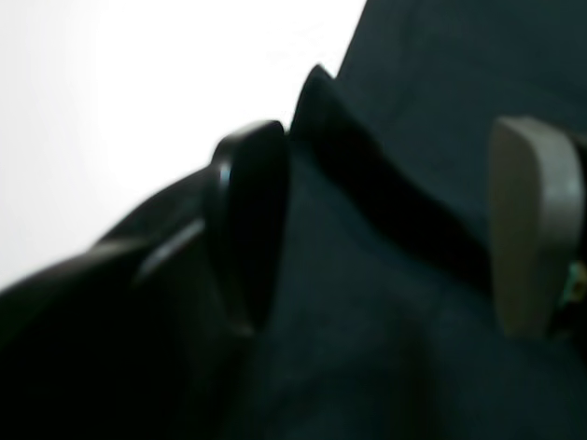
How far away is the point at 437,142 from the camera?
0.211 metres

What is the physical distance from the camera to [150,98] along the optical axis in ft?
0.717

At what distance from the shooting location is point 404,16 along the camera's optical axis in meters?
0.233

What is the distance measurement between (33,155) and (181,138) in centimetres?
5.3

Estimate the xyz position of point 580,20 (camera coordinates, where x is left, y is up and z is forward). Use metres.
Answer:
(-0.148, 0.104, 0.234)

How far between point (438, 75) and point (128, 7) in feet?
0.455

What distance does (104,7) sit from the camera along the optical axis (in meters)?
0.230

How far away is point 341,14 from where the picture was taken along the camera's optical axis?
0.759 ft

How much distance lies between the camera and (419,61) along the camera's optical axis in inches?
8.95

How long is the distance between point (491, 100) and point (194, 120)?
130mm

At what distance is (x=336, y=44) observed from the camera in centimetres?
22.6

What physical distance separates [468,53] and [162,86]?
0.137m

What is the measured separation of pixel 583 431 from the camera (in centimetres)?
16.0

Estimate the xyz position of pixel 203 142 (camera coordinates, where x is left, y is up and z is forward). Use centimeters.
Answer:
(3.4, 3.2, 21.3)

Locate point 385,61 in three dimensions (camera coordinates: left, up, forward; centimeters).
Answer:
(-4.2, 7.2, 22.5)

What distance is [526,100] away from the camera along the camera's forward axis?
0.219 meters
